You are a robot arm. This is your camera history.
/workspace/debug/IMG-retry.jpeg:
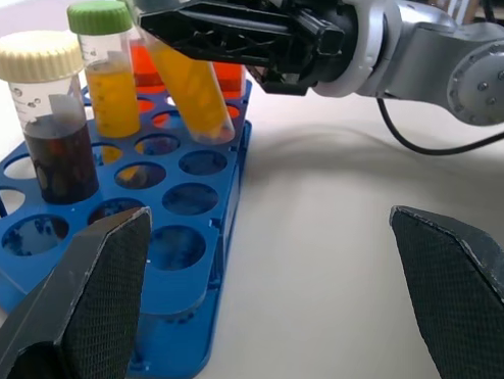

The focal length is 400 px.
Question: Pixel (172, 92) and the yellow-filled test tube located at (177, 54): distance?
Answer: Estimated: 2.8 centimeters.

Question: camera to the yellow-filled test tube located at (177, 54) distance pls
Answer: Looks like 22.3 centimeters.

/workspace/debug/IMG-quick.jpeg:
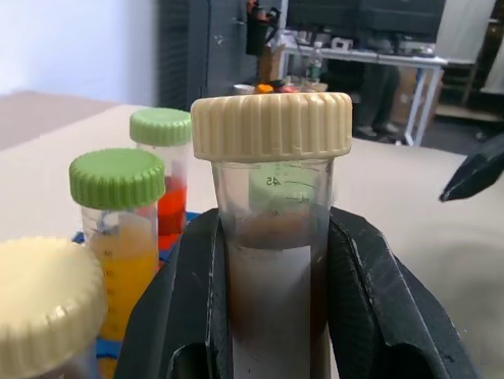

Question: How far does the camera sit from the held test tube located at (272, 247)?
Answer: Close to 7.8 centimeters.

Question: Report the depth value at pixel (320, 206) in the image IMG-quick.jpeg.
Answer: Maybe 8.0 centimeters.

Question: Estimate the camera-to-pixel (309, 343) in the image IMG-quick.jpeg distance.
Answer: The depth is 8.4 centimeters.

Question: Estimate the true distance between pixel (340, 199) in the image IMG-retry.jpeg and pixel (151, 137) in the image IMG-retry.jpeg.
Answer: It's about 13.9 centimeters.

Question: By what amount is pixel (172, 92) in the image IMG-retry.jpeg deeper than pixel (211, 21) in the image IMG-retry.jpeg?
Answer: 4.6 centimeters farther.

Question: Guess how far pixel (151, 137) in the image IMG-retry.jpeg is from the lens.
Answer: Around 26.7 centimeters.

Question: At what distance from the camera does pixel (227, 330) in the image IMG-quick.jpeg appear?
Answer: Roughly 8.1 centimeters.

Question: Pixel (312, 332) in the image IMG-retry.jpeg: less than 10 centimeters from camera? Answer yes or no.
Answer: No.

